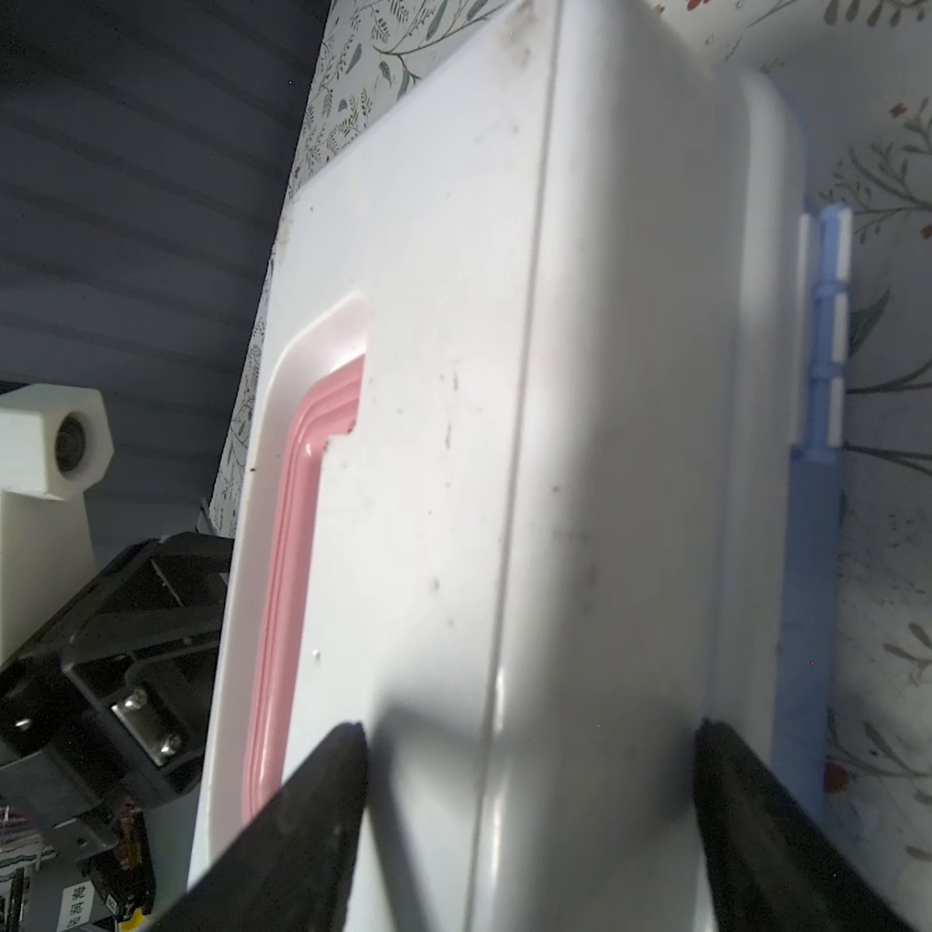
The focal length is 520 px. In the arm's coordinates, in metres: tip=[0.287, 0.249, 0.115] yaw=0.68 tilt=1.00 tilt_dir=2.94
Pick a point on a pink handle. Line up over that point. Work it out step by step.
Pink handle: at (330, 405)
Where the gripper would land: (529, 753)
Offset right in the image ≈ -0.053 m
Offset up in the image ≈ 0.070 m
Image right, in the arm's axes = (cos(yaw), sin(yaw)) = (cos(0.68), sin(0.68)) = (0.778, 0.629)
Image up, in the arm's axes = (-sin(yaw), cos(yaw)) = (-0.629, 0.778)
Move = offset right × image right + offset up × image up = -0.053 × (0.778, 0.629) + 0.070 × (-0.629, 0.778) = (-0.085, 0.021) m
Goal = tip + move = (0.287, 0.249) + (-0.085, 0.021) = (0.202, 0.270) m
Length of the move = √((-0.085)² + 0.021²) = 0.088 m
Lined up before the move (within 0.02 m)? 0.088 ≥ 0.02, so no
